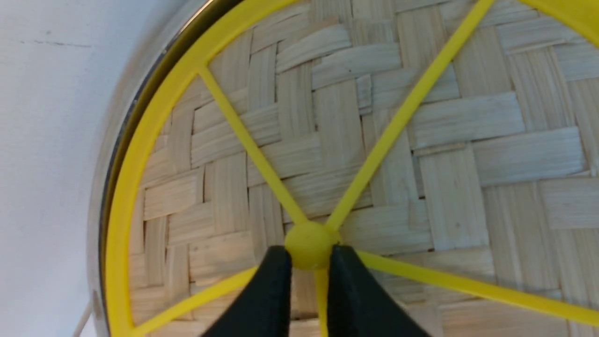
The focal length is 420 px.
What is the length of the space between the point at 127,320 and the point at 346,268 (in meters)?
0.092

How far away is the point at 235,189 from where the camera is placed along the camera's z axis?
5.74 inches

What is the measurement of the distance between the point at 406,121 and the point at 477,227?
3.8cm

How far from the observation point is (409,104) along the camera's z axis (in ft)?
0.433

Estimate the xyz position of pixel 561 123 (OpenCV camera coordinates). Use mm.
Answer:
(71, -14, 115)

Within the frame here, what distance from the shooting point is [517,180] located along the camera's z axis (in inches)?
4.58

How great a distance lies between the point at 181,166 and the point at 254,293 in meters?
0.081

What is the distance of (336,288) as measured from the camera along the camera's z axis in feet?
0.331

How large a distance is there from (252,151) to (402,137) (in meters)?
0.051

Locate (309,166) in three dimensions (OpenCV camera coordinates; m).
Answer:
(0.003, -0.002, 0.139)

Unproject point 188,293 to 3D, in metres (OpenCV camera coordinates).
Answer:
(-0.038, 0.041, 0.144)

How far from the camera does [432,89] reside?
13.1 cm

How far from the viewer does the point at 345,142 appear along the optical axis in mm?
137

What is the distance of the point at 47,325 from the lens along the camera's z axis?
0.798 feet

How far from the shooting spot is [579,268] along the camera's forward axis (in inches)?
4.15

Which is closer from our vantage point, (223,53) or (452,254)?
(452,254)

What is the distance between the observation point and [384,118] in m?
0.134

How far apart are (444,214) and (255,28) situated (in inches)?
3.68

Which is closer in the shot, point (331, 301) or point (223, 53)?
point (331, 301)

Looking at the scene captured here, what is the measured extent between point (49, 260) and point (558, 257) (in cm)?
22.0
